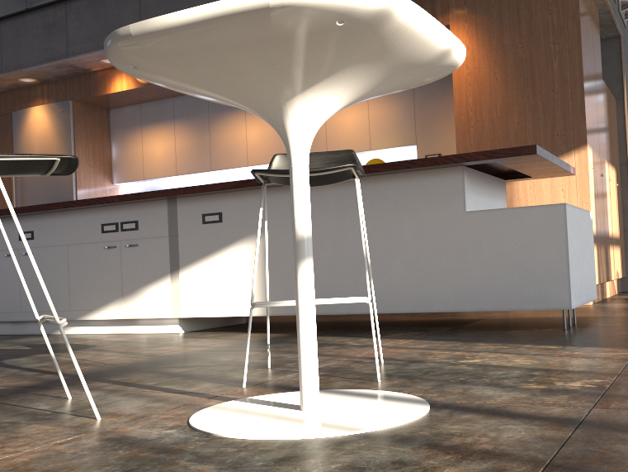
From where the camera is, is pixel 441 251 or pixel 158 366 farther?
pixel 441 251

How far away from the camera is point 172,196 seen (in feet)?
16.0

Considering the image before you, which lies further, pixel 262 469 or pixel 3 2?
pixel 3 2

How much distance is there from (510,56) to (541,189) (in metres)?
1.14

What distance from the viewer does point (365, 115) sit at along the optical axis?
7.26m

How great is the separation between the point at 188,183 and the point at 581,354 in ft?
21.2

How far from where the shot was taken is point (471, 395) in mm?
2005

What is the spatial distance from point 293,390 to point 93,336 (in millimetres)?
3192

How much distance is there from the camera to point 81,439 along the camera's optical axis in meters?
1.74

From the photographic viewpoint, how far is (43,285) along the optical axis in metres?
1.97

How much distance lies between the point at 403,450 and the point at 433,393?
66 cm

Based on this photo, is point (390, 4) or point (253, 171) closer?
point (390, 4)

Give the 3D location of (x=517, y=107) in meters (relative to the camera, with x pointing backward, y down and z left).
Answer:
(-5.95, -1.06, -1.68)

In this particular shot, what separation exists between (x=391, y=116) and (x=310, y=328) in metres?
5.45

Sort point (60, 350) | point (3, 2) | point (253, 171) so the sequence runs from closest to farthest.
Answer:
1. point (253, 171)
2. point (60, 350)
3. point (3, 2)

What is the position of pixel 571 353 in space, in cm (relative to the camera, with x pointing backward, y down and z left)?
(-278, 46, -100)

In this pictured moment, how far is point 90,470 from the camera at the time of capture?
1.44 meters

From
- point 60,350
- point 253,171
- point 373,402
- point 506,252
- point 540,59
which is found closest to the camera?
point 373,402

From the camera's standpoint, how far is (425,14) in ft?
5.46

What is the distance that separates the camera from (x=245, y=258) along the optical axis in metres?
4.70

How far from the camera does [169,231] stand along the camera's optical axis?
501 centimetres

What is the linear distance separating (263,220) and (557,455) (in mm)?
3437

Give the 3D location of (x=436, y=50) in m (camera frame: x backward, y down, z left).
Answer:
(-1.82, -0.46, -0.30)
